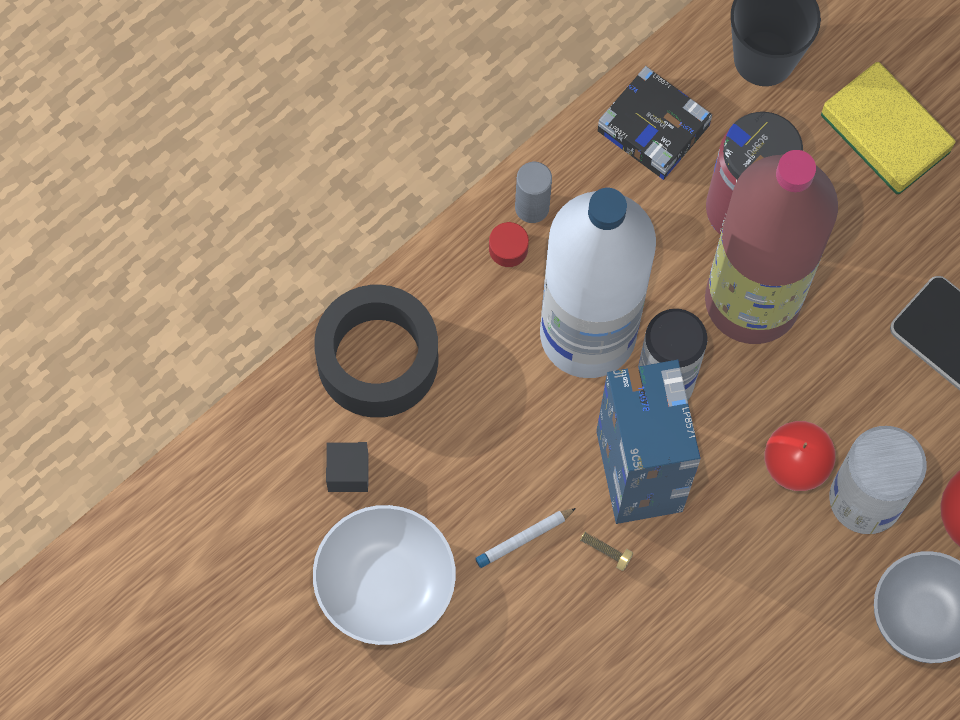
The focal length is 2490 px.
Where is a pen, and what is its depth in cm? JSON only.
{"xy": [523, 537], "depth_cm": 219.4}
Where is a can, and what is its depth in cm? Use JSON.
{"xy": [877, 479], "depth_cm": 209.8}
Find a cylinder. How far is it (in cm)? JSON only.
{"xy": [533, 192], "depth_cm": 222.9}
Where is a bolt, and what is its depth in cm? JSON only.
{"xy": [608, 550], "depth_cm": 218.8}
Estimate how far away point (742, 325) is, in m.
2.22
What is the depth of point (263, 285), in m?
3.08
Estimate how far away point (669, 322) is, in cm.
212.7
